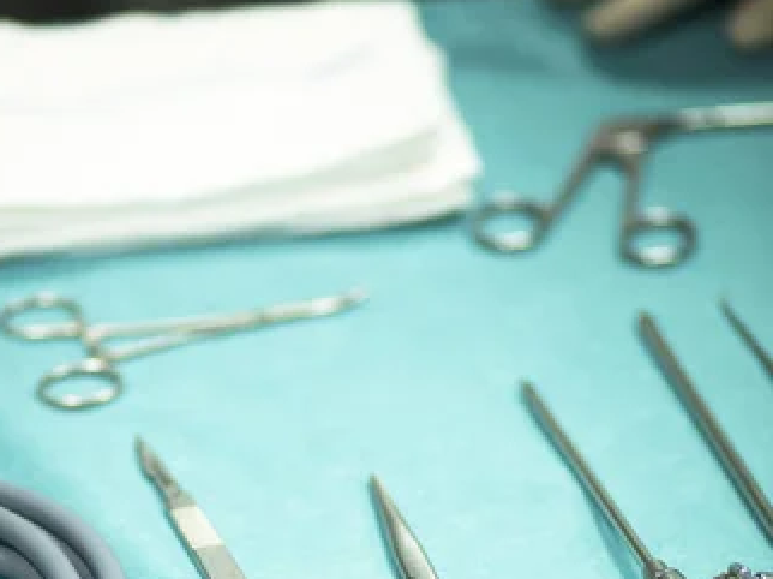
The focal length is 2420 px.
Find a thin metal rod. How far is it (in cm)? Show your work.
Position in the image: (589, 479)
Edge pixels: (524, 383), (654, 570)
Size in the image = √((654 − 524)² + (570 − 383)²) = 228 px
True size ≈ 9.3 cm
Depth = focal length × true size / size in the image = 2420 × 9.3 / 228 = 98.7 cm
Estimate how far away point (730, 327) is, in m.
1.075
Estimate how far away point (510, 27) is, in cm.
129.8
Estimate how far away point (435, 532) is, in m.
0.959
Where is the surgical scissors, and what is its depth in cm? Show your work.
Position in the image: (138, 337)
Edge pixels: (3, 332), (363, 299)
Size in the image = √((363 − 3)² + (332 − 299)²) = 362 px
True size ≈ 15.8 cm
Depth = focal length × true size / size in the image = 2420 × 15.8 / 362 = 105.6 cm
